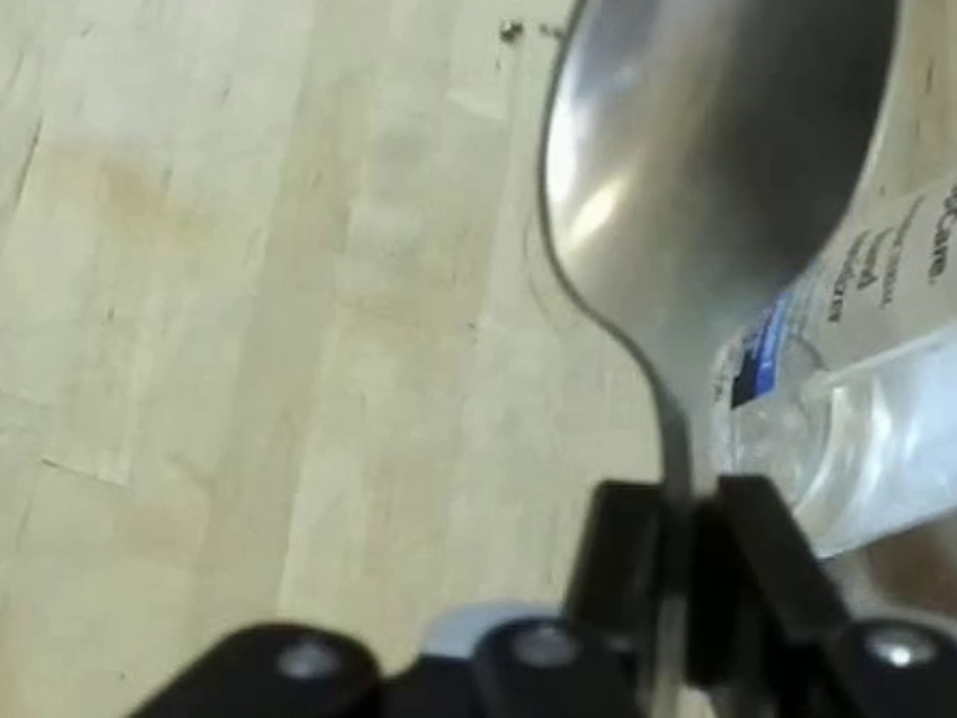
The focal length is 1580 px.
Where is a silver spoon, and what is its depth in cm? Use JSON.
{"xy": [733, 46], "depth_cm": 15.7}
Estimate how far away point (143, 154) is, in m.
0.442
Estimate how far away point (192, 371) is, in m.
0.428
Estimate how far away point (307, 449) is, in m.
0.436
